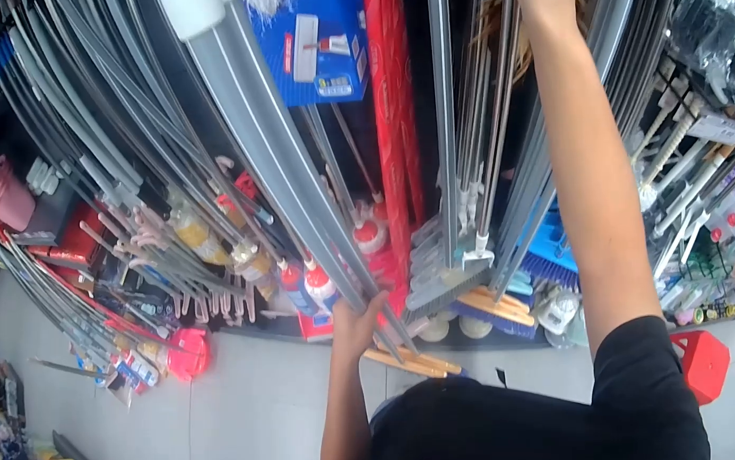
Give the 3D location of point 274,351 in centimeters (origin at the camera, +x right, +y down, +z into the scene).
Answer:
(-53.3, 64.7, 166.4)

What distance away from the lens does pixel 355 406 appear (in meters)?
0.45

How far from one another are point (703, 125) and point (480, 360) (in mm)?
1461

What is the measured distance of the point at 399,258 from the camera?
846 millimetres

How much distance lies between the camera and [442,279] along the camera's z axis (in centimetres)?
85.3

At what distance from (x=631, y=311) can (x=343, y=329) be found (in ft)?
1.22

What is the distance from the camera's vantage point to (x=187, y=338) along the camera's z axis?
169.0 centimetres

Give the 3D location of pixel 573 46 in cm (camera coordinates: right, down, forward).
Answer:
(14.3, -13.9, 17.7)

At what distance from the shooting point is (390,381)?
1.50m

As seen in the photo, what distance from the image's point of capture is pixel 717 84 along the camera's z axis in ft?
0.71

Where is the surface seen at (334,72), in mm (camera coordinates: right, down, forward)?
(-52, -209, 404)

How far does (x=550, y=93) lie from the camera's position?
0.720 feet

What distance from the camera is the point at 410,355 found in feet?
3.42

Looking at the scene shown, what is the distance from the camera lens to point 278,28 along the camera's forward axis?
339 mm
